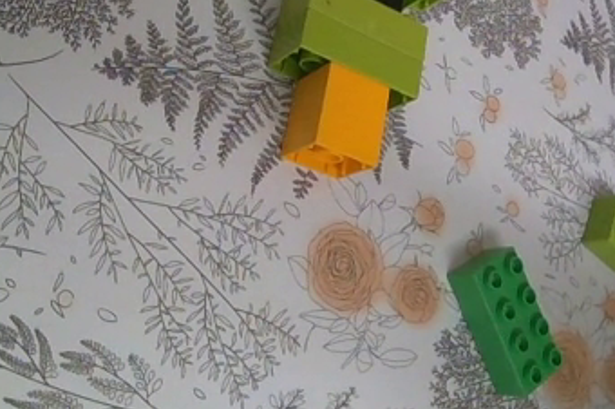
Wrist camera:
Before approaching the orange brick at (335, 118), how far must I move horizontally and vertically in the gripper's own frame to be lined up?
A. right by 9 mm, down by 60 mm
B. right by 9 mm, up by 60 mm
A.
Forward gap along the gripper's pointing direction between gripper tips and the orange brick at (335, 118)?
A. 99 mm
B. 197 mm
B.
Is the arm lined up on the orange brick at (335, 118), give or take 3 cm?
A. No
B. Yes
A.
